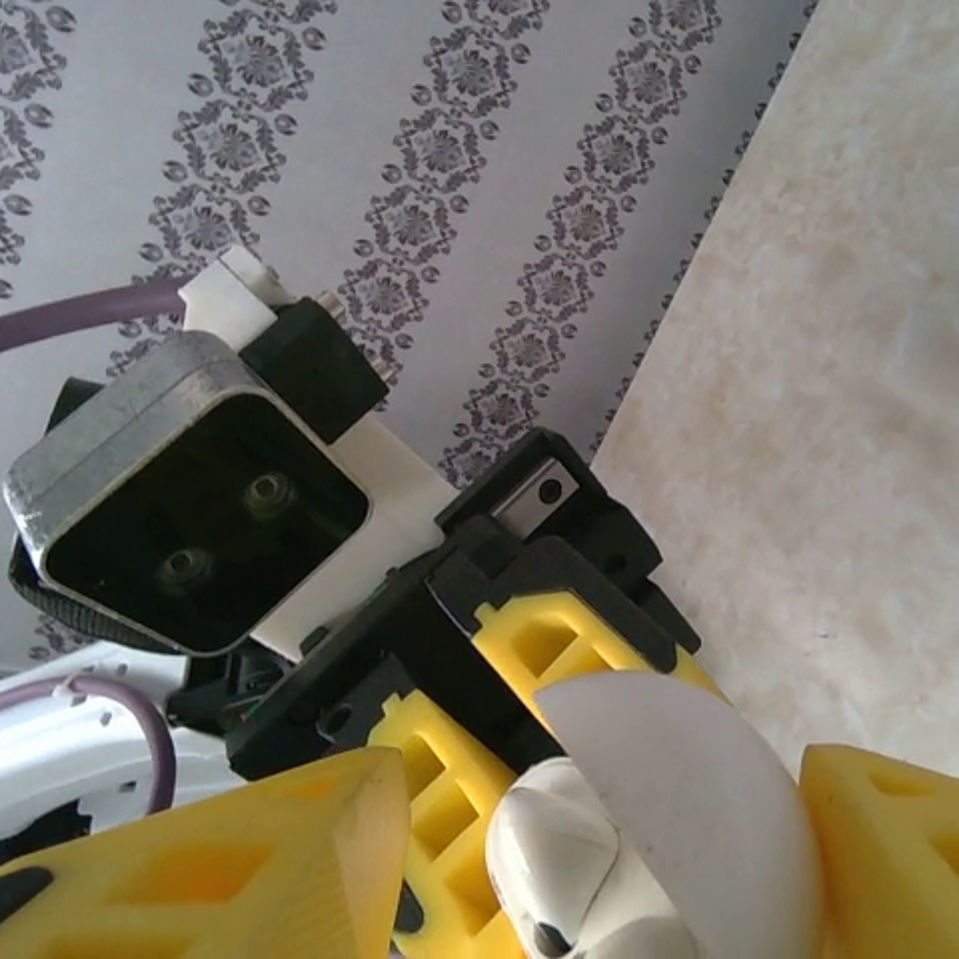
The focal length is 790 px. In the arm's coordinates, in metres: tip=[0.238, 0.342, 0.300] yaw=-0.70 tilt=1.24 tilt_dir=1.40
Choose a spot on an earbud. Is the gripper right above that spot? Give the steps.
Earbud: pixel (568, 850)
Spot straight below the gripper: (623, 786)
Gap right in the picture ~ -0.007 m
Gap up in the picture ~ -0.007 m
Picture right, in the arm's axes = (cos(yaw), sin(yaw)) = (cos(-0.70), sin(-0.70)) = (0.765, -0.644)
Picture up, in the arm's axes = (-sin(yaw), cos(yaw)) = (0.644, 0.765)
Move = gap right * picture right + gap up * picture up = -0.007 * (0.765, -0.644) + (-0.007) * (0.644, 0.765) = (-0.010, -0.001) m
New position = tip + move = (0.238, 0.342) + (-0.010, -0.001) = (0.228, 0.341) m
Length of the move = sqrt((-0.010)**2 + (-0.001)**2) = 0.010 m
Lined up (within 0.02 m)? 0.010 < 0.02, so yes
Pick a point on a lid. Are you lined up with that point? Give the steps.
Lid: pixel (698, 790)
Spot straight below the gripper: (623, 786)
Gap right in the picture ~ 0.015 m
Gap up in the picture ~ -0.003 m
Picture right, in the arm's axes = (cos(yaw), sin(yaw)) = (cos(-0.70), sin(-0.70)) = (0.765, -0.644)
Picture up, in the arm's axes = (-sin(yaw), cos(yaw)) = (0.644, 0.765)
Move = gap right * picture right + gap up * picture up = 0.015 * (0.765, -0.644) + (-0.003) * (0.644, 0.765) = (0.010, -0.012) m
New position = tip + move = (0.238, 0.342) + (0.010, -0.012) = (0.248, 0.330) m
Length of the move = sqrt(0.010**2 + (-0.012)**2) = 0.016 m
Lined up (within 0.02 m)? 0.016 < 0.02, so yes
